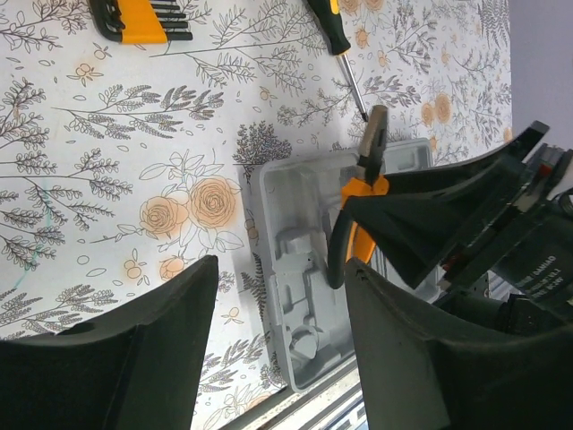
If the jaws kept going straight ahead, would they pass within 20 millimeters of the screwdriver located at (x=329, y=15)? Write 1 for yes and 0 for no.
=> 0
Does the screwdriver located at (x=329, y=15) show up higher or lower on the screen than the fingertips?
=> higher
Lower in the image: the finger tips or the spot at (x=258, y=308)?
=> the spot at (x=258, y=308)
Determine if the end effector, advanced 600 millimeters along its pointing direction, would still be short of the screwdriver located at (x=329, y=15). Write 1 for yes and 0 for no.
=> 0
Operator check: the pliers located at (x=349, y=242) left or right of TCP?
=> right
